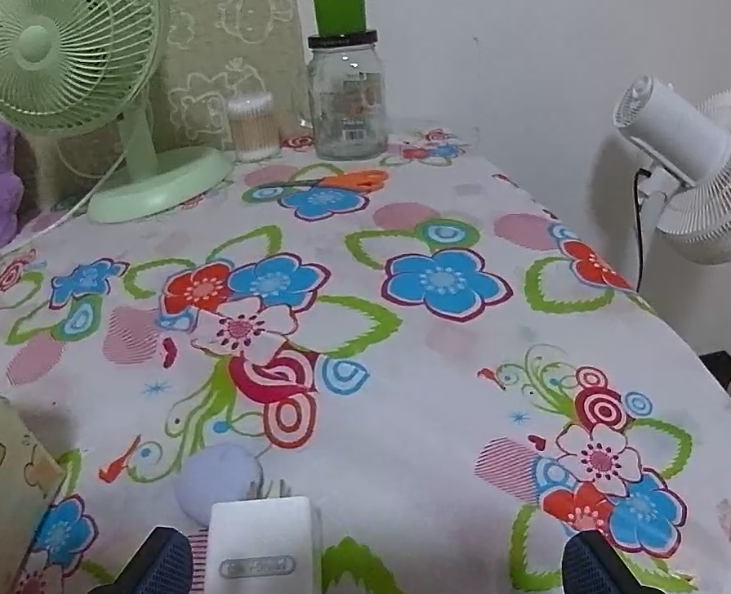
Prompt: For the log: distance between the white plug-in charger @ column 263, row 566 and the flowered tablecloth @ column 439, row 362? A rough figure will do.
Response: 143 millimetres

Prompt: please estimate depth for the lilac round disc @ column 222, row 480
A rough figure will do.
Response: 200 millimetres

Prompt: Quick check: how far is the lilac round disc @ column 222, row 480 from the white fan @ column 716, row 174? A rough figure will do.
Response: 684 millimetres

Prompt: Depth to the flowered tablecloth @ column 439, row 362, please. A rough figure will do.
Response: 256 millimetres

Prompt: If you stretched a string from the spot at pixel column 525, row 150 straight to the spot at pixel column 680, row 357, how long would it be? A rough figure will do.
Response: 543 millimetres

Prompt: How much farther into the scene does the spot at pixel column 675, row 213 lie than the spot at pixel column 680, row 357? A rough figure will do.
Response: 364 millimetres

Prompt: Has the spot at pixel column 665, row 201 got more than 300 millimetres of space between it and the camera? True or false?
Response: true

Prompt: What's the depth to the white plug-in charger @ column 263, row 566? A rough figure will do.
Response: 146 millimetres

